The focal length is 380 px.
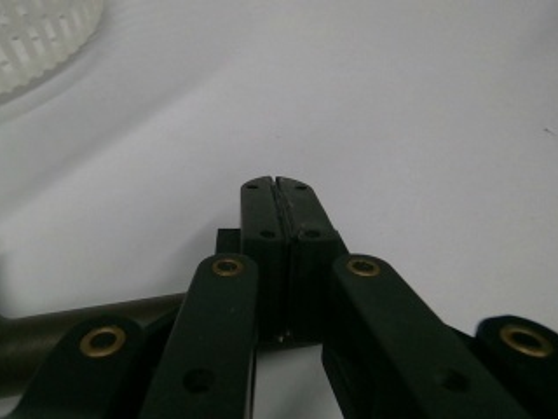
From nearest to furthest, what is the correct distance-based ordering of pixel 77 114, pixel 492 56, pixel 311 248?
1. pixel 311 248
2. pixel 77 114
3. pixel 492 56

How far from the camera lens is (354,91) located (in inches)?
6.55

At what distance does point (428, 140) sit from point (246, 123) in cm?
7.3

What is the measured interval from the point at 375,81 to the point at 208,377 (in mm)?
155

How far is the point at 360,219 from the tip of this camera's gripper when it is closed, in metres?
0.04

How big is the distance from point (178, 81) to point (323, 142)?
2.60 inches

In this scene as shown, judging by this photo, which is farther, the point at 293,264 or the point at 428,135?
the point at 428,135

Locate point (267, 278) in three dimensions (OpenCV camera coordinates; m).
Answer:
(-0.003, 0.014, 0.079)

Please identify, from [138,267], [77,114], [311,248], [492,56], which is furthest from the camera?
[492,56]

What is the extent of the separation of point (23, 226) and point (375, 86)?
0.15 meters

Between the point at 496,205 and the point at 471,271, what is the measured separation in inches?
1.23

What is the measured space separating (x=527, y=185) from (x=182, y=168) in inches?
5.14

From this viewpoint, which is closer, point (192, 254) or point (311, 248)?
point (311, 248)

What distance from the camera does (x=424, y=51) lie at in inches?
7.36

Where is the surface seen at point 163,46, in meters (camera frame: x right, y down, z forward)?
(-0.052, -0.073, 0.166)

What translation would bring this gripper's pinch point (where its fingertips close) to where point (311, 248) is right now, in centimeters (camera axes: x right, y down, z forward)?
(0.6, 0.6, -3.4)

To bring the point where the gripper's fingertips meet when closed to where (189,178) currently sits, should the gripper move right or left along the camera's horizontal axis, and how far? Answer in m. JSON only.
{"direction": "left", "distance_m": 0.033}

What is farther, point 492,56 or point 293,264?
point 492,56

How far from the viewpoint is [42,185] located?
0.404 feet

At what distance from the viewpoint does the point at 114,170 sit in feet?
0.43

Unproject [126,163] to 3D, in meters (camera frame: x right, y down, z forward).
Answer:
(-0.055, -0.017, 0.132)

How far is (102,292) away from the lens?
0.355 feet

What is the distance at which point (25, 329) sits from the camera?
3.26 inches

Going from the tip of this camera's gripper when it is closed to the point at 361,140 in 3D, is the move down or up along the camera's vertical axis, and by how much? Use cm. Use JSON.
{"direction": "up", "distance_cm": 2.9}

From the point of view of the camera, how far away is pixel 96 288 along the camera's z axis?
0.11 m

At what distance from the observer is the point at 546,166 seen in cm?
15.8

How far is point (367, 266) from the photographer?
7.5cm
